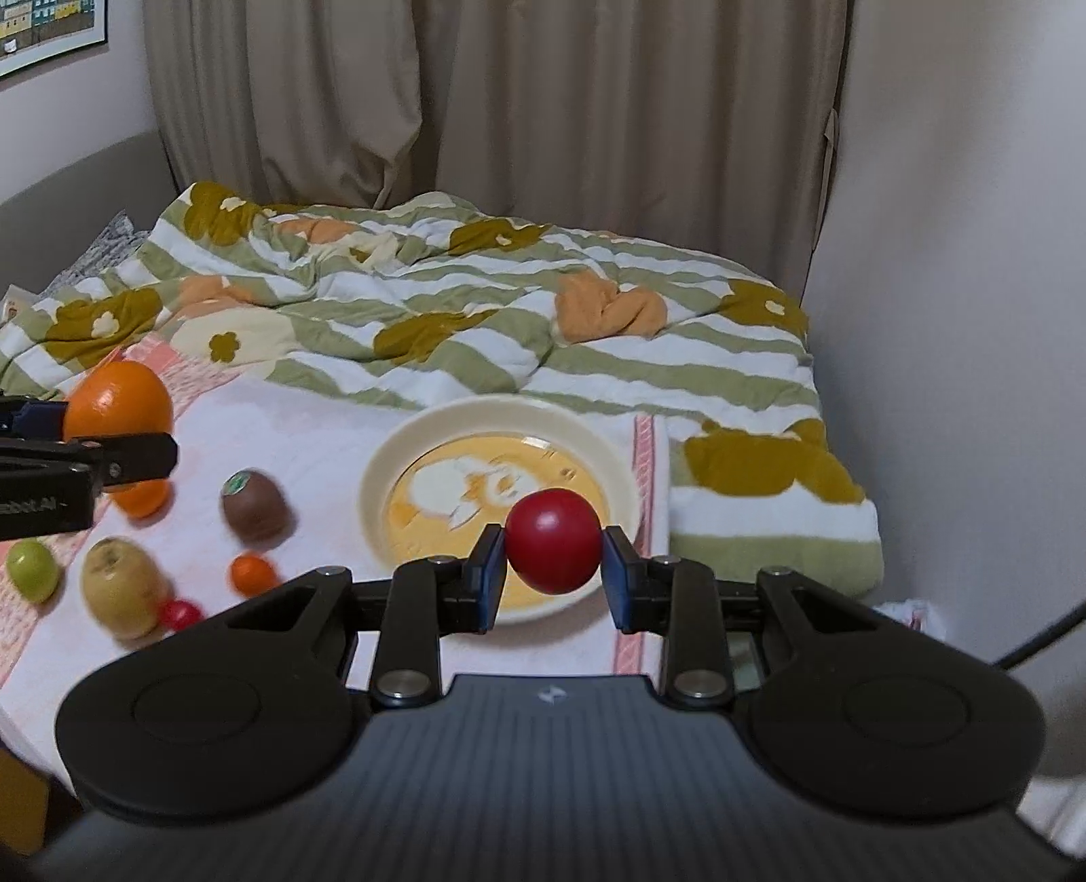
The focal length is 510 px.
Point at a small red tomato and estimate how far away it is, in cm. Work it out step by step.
Location: (552, 531)
Edge pixels: (552, 488), (555, 594)
Size in pixels = √((555 - 552)² + (594 - 488)²) = 106 px
Physical size ≈ 3.0 cm
Distance = focal length · physical size / size in pixels = 510 · 3.0 / 106 = 14.4 cm
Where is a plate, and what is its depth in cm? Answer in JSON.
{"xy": [488, 414], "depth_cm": 41.1}
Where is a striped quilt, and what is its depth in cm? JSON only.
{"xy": [427, 301], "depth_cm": 93.9}
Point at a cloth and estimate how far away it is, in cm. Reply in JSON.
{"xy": [677, 123], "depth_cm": 114.1}
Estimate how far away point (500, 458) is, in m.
0.398
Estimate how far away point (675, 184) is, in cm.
126.4
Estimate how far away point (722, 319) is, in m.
0.946
